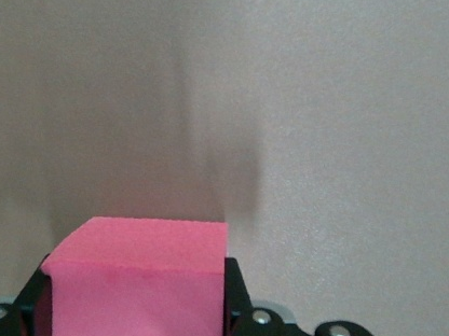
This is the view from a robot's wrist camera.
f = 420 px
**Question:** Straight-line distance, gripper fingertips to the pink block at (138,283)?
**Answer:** approx 1.4 in

